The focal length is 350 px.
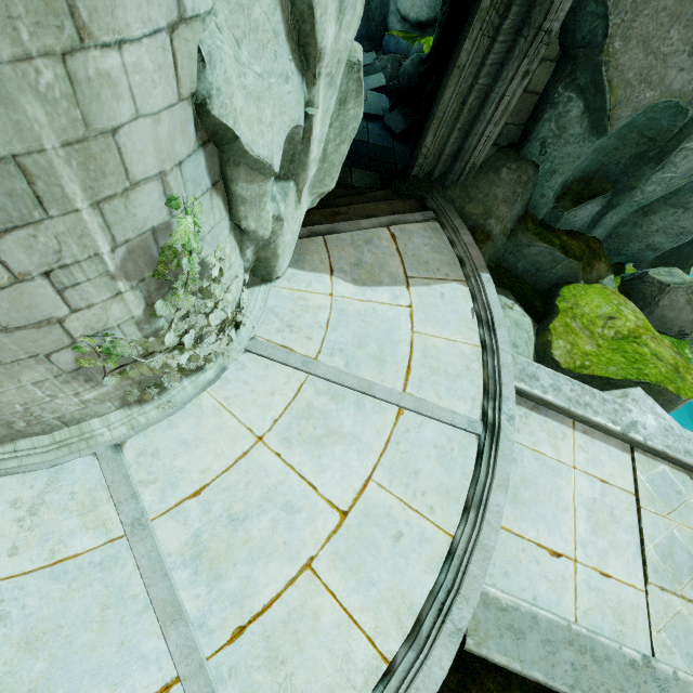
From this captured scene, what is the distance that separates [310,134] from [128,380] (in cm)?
330

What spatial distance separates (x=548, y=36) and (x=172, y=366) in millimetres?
7178

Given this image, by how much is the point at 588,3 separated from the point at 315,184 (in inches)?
179

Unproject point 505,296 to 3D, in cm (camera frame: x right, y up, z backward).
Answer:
(351, 112, -768)

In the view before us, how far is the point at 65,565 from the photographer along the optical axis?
3457 millimetres

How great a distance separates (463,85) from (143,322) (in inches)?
265

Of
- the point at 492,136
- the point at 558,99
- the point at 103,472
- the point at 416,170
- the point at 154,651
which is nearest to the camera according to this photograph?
the point at 154,651

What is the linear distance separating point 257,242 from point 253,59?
206 centimetres

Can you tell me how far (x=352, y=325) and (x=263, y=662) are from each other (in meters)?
4.23

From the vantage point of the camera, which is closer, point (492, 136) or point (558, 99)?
point (558, 99)

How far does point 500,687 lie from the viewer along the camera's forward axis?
4.59 m

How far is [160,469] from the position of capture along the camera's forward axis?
4.05 m

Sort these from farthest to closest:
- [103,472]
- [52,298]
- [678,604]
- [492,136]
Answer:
1. [492,136]
2. [678,604]
3. [103,472]
4. [52,298]

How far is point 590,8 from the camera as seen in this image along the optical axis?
15.9 feet

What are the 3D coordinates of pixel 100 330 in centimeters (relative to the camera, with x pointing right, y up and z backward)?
(-213, 14, -300)

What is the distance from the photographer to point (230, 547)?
3.83 m

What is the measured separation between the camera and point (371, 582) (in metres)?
3.95

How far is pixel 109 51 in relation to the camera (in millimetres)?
1790

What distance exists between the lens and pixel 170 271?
316 centimetres

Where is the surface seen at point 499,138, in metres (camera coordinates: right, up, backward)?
(2.97, 4.04, -6.72)

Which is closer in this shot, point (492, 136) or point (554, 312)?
point (492, 136)

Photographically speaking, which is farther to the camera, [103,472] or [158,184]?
[103,472]

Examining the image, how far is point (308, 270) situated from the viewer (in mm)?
6059
